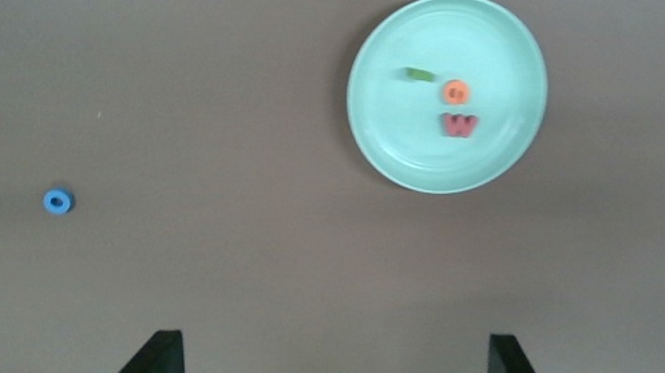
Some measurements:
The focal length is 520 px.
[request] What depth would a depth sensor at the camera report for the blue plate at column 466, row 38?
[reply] Approx. 51.0 cm
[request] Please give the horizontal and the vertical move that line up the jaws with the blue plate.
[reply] Right by 10.4 cm; up by 13.6 cm
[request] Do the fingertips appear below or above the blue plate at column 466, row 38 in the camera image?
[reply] Below
